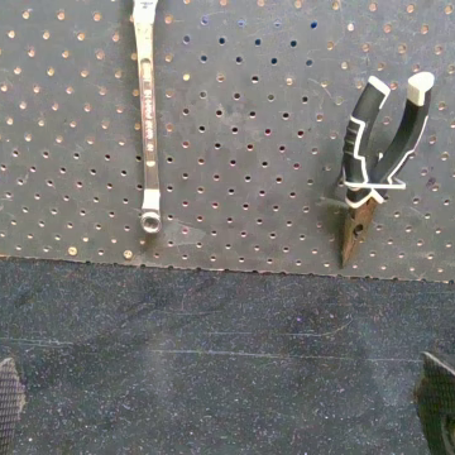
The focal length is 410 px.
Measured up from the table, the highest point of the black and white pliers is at 17.6 cm.
